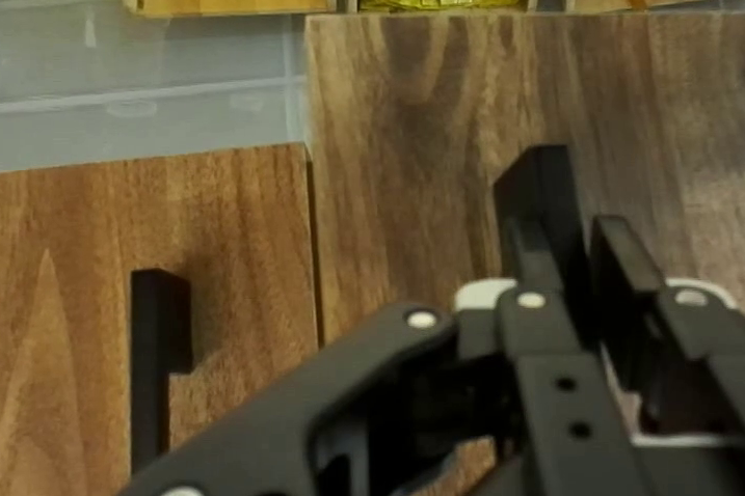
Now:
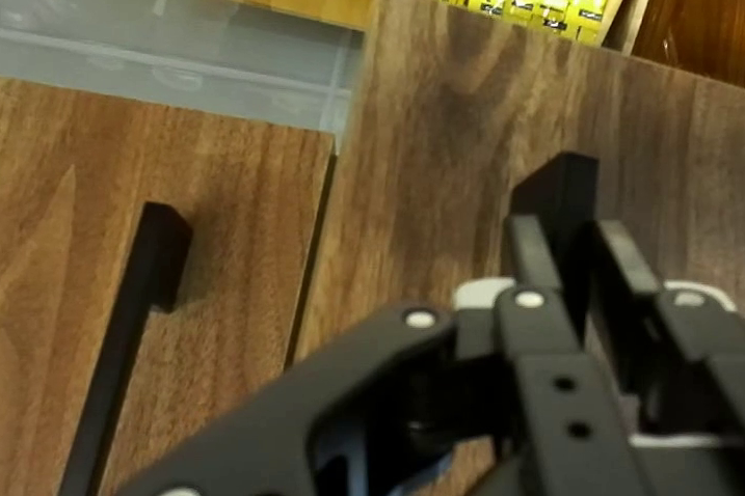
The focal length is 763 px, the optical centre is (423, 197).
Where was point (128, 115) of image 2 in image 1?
[87, 182]
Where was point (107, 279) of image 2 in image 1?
[117, 357]
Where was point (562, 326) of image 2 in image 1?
on the gripper
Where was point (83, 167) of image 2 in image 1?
[57, 248]
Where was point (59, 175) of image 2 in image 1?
[36, 264]
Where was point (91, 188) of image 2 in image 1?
[72, 267]
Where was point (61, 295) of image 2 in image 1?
[75, 385]
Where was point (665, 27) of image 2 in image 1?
out of view
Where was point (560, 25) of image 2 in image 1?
out of view
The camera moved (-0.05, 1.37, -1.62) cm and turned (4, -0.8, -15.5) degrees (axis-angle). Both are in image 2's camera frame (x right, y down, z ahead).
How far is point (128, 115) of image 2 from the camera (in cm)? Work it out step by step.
Same point in image 1: (87, 182)
Lens distortion: small
With the camera's turn undone = (87, 182) rotated by (-4, 0.8, 15.5) degrees = (109, 147)
Shift in y = 147 − 115 = 32 px
Pixels from centre = 147 − 197 = -50 px
Depth = (focal length × move down − pixels from centre × move ahead) / shift = (763 × 1.37 − (-50) × (-1.62)) / 32 = (1045.31 − 81) / 32 = 964.31 / 32 = 30.1 cm
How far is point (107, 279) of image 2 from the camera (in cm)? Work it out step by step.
Same point in image 1: (117, 357)
Lens distortion: small
With the camera's turn undone = (117, 357) rotated by (-4, 0.8, 15.5) degrees = (86, 324)
Shift in y = 324 − 279 = 45 px
Pixels from centre = 324 − 197 = 127 px
Depth = (focal length × move down − pixels from centre × move ahead) / shift = (763 × 1.37 − 127 × (-1.62)) / 45 = (1045.31 − (-205.74)) / 45 = 1251.05 / 45 = 27.8 cm
